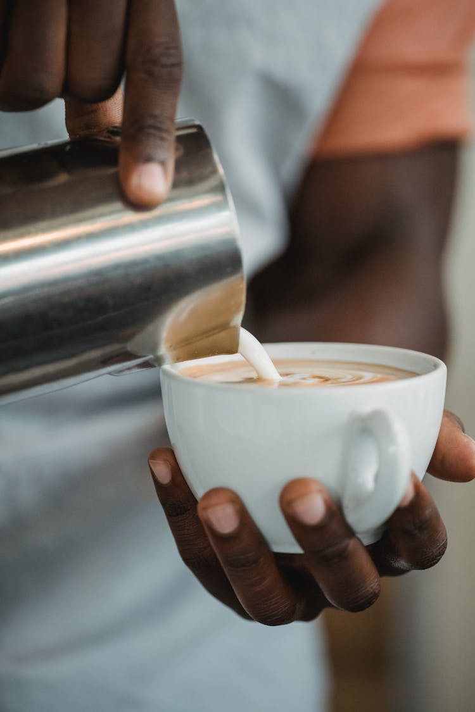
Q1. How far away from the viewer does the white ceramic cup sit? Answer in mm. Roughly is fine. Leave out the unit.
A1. 380

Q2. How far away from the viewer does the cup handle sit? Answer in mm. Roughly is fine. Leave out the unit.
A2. 377

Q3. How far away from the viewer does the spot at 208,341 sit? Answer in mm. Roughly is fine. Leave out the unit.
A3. 401

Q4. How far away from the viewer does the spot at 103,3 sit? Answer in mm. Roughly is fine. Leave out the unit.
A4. 370

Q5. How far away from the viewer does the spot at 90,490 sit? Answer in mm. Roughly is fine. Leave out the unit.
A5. 567

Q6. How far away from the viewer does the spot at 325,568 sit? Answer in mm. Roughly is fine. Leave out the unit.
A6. 413

